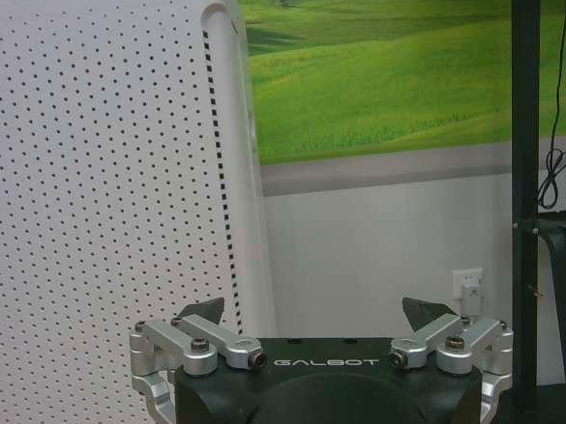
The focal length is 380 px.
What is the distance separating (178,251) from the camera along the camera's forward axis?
0.529 meters

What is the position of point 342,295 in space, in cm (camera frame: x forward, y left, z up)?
(107.4, -17.1, -23.7)

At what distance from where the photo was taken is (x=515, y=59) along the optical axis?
2.767 feet

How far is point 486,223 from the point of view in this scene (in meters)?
1.023

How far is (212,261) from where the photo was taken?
52.5cm

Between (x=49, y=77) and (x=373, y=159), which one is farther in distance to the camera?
(x=373, y=159)

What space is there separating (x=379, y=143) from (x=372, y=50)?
23.7cm

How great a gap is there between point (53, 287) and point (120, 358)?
0.138 m

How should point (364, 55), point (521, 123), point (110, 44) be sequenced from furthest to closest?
point (364, 55)
point (521, 123)
point (110, 44)

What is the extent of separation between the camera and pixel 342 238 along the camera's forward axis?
3.445 ft

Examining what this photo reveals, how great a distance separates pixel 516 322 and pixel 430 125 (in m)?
0.551

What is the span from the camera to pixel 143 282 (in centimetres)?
53.2

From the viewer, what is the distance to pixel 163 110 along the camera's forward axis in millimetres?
499

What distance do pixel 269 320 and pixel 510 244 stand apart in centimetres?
75.9

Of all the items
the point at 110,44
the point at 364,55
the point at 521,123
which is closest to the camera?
the point at 110,44

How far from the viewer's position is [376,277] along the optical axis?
41.78 inches

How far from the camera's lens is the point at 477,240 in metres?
1.031

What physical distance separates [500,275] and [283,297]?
61.3 centimetres

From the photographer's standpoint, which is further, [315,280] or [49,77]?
[315,280]

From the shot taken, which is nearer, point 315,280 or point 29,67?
point 29,67

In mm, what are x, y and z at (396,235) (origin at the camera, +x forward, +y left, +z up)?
(1041, -313, -65)

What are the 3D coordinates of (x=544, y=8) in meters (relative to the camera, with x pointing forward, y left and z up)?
(0.935, -0.656, 0.513)

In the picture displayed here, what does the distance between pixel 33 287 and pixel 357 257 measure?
0.761 m
